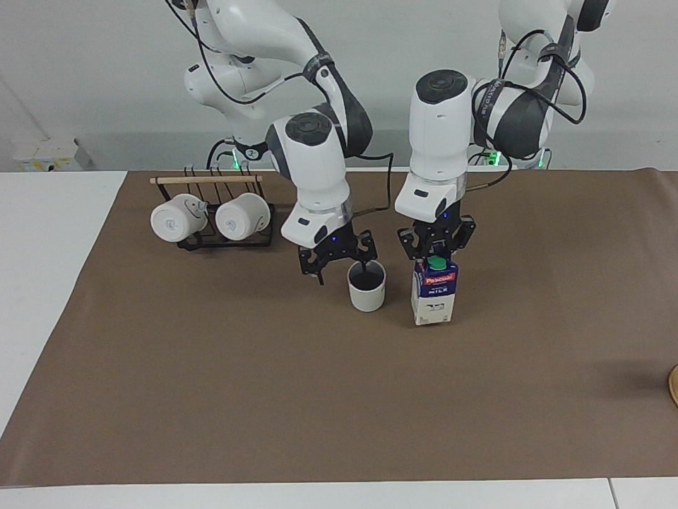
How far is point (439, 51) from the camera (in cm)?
161.7
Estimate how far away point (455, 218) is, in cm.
70.8
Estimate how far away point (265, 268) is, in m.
1.04
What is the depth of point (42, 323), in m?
0.94
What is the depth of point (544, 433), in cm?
83.5
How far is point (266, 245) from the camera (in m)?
1.09
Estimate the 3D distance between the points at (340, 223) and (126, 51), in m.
1.38
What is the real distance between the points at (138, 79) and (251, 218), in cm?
112.5
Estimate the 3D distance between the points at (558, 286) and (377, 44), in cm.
111.1
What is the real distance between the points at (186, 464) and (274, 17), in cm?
79.7
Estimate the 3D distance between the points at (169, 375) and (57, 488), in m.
0.25
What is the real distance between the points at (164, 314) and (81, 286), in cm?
22.1
